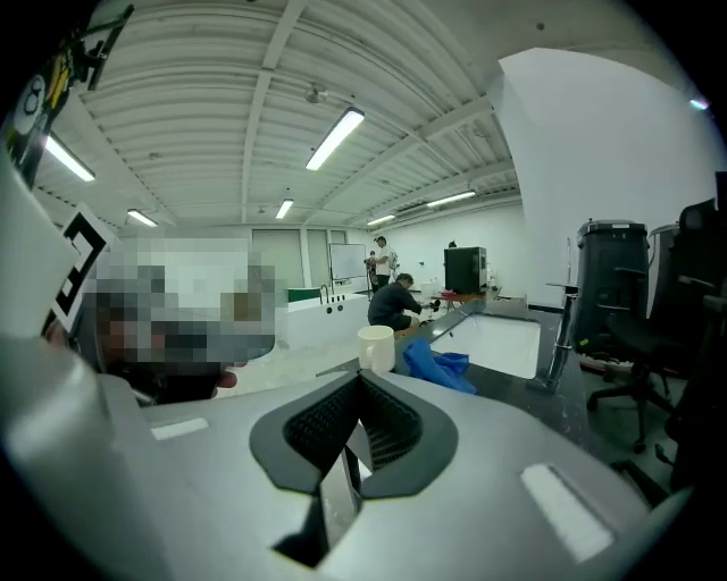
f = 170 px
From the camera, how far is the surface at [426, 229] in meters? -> About 5.34 m from the camera.
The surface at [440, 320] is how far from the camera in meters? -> Around 0.67 m.
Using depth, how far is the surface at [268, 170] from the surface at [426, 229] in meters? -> roughly 4.76 m
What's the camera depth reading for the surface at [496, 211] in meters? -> 3.62 m.
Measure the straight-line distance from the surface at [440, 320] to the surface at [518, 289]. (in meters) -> Looks like 4.67 m.
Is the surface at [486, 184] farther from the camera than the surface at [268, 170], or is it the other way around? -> The surface at [486, 184] is the more distant one.
